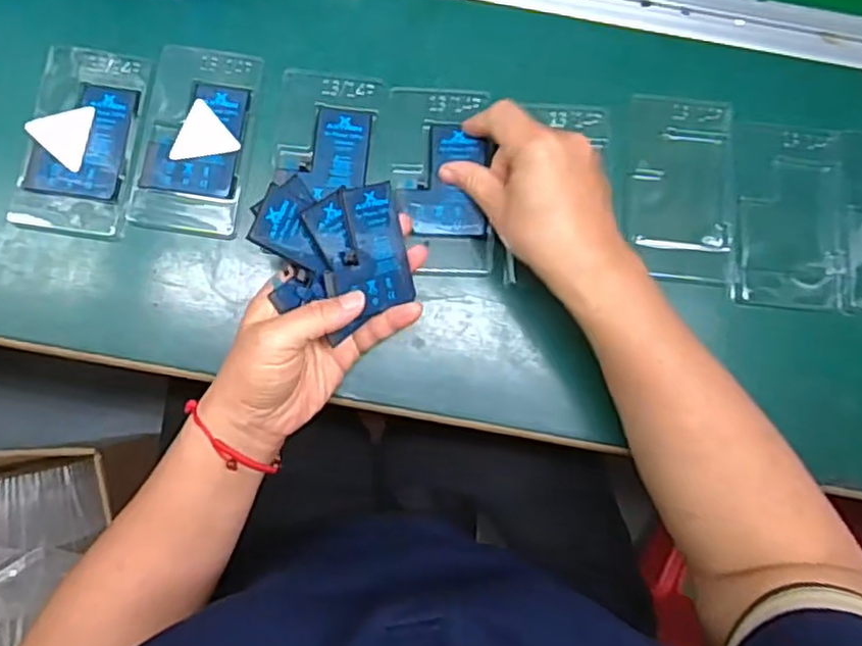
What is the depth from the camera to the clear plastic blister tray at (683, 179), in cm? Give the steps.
Opposite edges: (677, 99), (675, 280)
Real span across the line of sight ≈ 12.5 cm
Span in pixels = √((677 − 675)² + (280 − 99)²) = 181 px
Focal length ≈ 690 px
Distance = focal length × real span ÷ span in pixels = 690 × 12.5 ÷ 181 = 47.7 cm
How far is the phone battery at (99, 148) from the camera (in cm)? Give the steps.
Opposite edges: (93, 83), (69, 197)
Real span across the line of sight ≈ 7.9 cm
Span in pixels = √((93 − 69)² + (197 − 83)²) = 116 px
Distance = focal length × real span ÷ span in pixels = 690 × 7.9 ÷ 116 = 47.0 cm
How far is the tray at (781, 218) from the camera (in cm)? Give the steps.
Opposite edges: (788, 127), (788, 309)
Real span across the line of sight ≈ 12.6 cm
Span in pixels = 309 − 127 = 182 px
Distance = focal length × real span ÷ span in pixels = 690 × 12.6 ÷ 182 = 47.8 cm
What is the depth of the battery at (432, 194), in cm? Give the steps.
Opposite edges: (445, 124), (445, 238)
Real span across the line of sight ≈ 7.7 cm
Span in pixels = 238 − 124 = 114 px
Distance = focal length × real span ÷ span in pixels = 690 × 7.7 ÷ 114 = 46.6 cm
